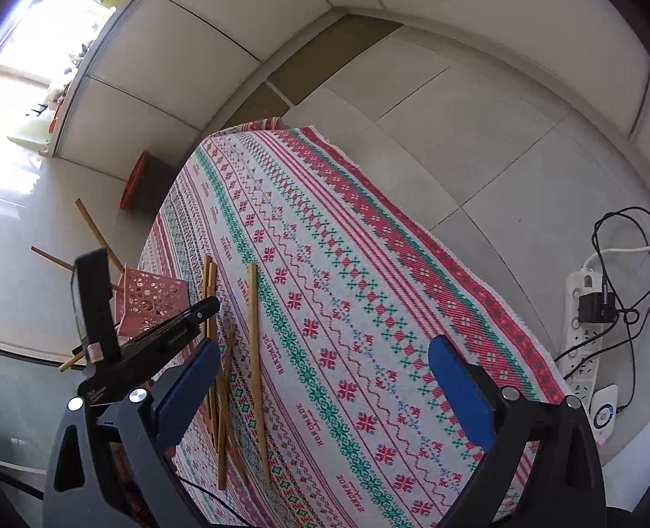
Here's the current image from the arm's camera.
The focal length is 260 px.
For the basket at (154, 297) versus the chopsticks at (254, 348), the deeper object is the basket.
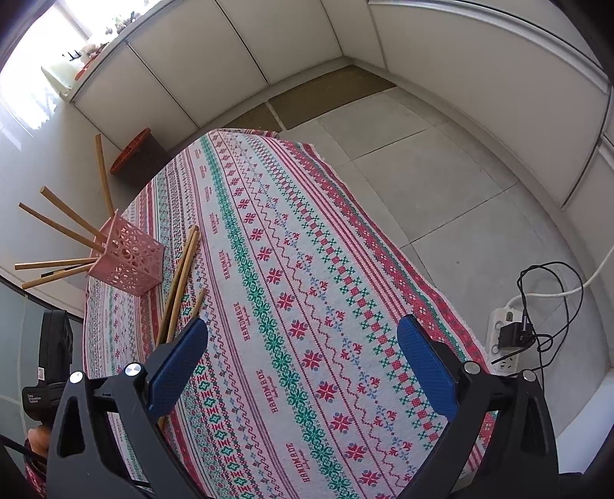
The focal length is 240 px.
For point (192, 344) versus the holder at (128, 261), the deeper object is the holder at (128, 261).
